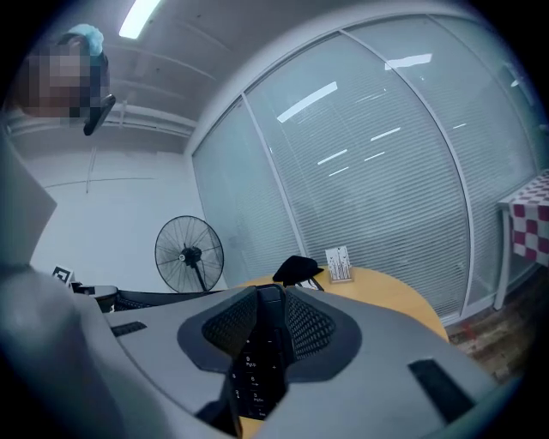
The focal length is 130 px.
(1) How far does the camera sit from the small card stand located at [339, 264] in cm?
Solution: 48.4
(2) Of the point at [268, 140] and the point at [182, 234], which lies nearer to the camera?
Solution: point at [268, 140]
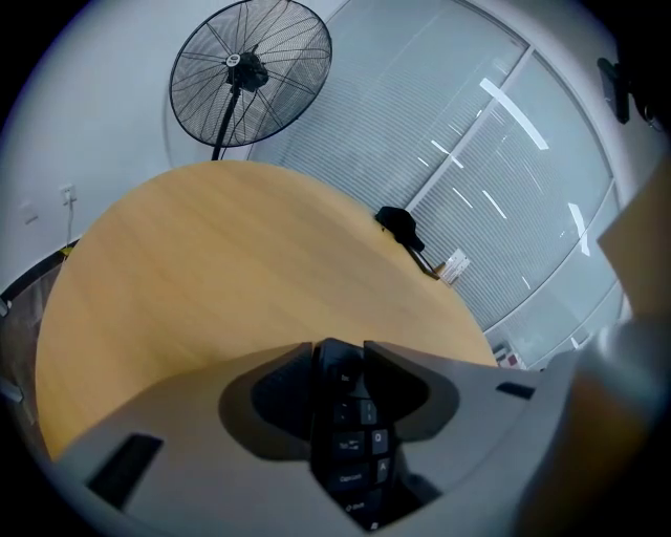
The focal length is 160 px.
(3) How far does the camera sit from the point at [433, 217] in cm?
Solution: 73.5
